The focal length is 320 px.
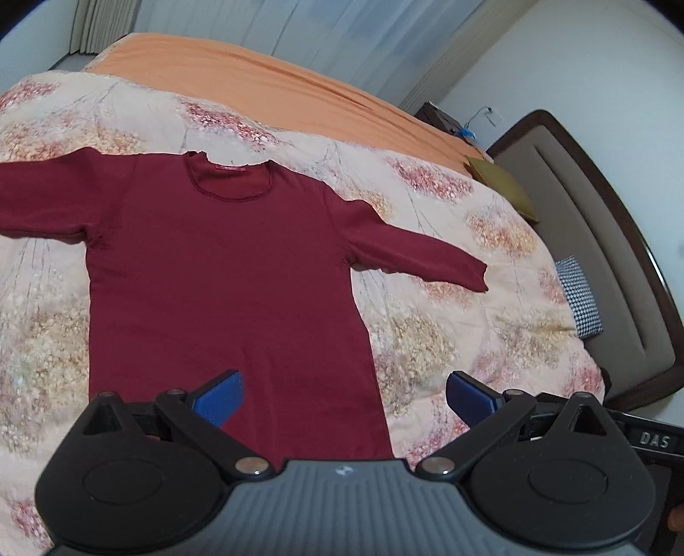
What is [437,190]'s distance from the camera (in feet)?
2.722

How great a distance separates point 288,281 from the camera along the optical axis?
468mm

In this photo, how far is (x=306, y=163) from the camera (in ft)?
1.981

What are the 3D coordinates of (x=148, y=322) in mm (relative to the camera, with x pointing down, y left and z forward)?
(30, 236, 333)

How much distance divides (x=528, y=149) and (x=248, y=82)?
1.650 metres

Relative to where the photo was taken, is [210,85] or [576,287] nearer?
[210,85]

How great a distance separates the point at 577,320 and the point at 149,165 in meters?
1.501

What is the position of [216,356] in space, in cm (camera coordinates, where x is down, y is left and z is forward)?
(7.2, 15.6, 36.1)

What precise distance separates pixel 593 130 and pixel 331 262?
2020mm

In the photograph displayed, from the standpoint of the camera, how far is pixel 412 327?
1.844 feet

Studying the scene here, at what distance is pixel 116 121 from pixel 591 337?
185.2 centimetres

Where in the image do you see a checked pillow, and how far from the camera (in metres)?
[579, 295], 1.168 metres

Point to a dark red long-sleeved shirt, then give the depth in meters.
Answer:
(222,274), 0.418 meters

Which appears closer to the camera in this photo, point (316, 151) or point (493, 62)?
point (316, 151)

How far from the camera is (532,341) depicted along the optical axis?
2.529 ft

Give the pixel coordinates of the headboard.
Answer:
[620,257]

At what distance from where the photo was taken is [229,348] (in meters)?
0.375

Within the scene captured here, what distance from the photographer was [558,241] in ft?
4.717

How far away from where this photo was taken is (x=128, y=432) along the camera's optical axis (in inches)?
2.50

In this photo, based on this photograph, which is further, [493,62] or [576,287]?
[493,62]
